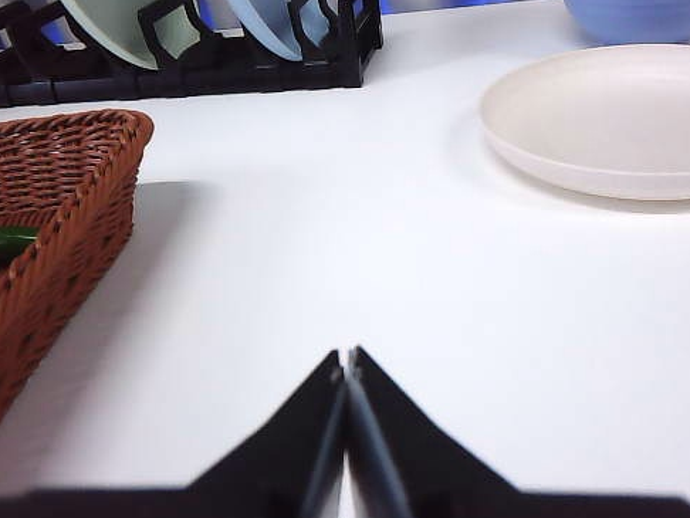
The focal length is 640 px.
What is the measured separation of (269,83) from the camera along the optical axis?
1.914 ft

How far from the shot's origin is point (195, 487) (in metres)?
0.080

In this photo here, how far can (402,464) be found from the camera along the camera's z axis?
85mm

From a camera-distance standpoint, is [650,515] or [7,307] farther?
[7,307]

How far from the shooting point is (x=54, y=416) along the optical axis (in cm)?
28.3

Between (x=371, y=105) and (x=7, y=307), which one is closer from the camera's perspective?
(x=7, y=307)

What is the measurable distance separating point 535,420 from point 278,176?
0.855ft

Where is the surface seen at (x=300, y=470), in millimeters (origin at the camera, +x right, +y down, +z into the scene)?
(-6, 27, 83)

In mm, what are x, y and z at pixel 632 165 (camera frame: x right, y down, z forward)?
(171, -56, 381)

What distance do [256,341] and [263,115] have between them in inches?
11.29

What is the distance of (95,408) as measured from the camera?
0.284 meters

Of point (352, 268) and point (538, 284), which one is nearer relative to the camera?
point (538, 284)

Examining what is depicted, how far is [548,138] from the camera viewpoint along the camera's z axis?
426 millimetres

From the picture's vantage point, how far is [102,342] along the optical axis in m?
0.320

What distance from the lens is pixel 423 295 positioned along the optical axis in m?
0.315

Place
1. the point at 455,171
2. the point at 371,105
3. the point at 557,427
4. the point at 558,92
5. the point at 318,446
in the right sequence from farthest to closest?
the point at 371,105, the point at 558,92, the point at 455,171, the point at 557,427, the point at 318,446

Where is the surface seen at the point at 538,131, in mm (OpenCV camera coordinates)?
(133, -88, 438)

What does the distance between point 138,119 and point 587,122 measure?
29.4cm

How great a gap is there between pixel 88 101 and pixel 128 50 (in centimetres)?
8.3

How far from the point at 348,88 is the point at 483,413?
15.14 inches

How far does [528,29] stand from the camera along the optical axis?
2.044ft

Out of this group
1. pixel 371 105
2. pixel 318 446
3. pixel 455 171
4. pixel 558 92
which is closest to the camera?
pixel 318 446

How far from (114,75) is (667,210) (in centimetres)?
50.4
